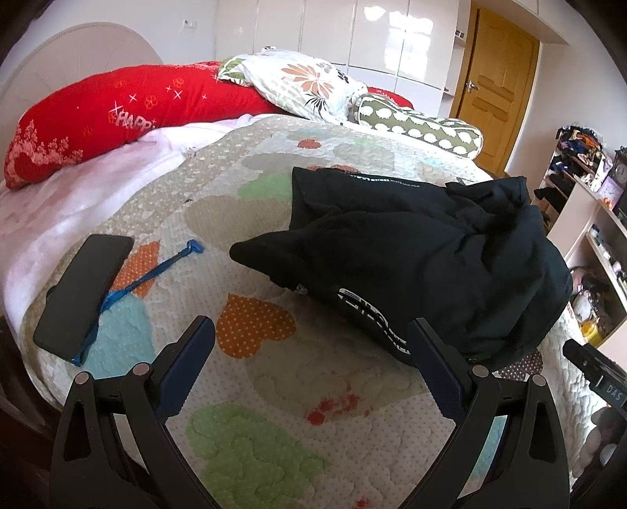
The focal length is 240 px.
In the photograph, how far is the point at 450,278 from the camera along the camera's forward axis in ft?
0.708

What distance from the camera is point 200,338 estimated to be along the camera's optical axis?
9.1 cm

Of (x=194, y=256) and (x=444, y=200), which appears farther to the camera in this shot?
(x=444, y=200)

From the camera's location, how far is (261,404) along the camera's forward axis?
0.133 meters

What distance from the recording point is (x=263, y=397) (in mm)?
136

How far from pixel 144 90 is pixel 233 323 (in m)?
0.662

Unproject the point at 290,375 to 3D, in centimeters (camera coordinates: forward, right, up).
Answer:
(15.0, -1.3, -8.1)

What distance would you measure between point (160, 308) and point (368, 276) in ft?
0.559

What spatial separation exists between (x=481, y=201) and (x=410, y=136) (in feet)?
1.430

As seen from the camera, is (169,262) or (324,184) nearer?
(169,262)

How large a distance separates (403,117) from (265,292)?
2.147ft

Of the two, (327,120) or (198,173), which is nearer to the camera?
(198,173)

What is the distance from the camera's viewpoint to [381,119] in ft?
1.941

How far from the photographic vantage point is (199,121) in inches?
22.13

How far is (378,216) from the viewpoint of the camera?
0.719 feet

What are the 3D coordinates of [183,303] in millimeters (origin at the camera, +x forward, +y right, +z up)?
(180, -105, -39)

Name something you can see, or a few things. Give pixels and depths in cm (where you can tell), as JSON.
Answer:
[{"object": "green spotted bolster", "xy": [423, 131], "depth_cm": 58.4}, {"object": "blue strap", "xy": [145, 278], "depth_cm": 18.7}, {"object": "flowered pillow", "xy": [298, 82], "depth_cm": 56.1}, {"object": "black pants", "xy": [423, 251], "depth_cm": 22.7}, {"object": "quilted bedspread", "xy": [250, 392], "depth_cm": 13.8}, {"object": "dark phone", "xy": [84, 292]}]

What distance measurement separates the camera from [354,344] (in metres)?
0.172
